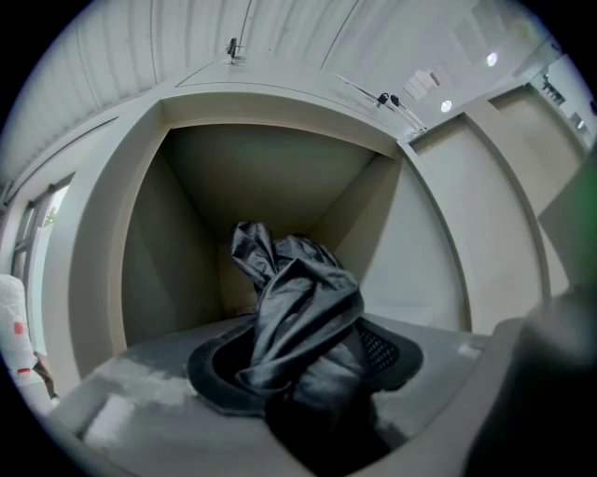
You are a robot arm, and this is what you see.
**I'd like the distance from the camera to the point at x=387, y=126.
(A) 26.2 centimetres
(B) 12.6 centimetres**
B

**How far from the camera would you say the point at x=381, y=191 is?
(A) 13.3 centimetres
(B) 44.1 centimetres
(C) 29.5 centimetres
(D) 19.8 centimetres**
D

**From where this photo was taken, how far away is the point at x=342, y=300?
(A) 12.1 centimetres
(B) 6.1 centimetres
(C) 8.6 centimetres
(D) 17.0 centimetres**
C

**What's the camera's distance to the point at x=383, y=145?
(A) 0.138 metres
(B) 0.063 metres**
A

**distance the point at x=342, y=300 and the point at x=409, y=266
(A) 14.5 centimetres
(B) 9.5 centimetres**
A

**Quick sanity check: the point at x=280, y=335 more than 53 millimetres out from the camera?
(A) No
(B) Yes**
B

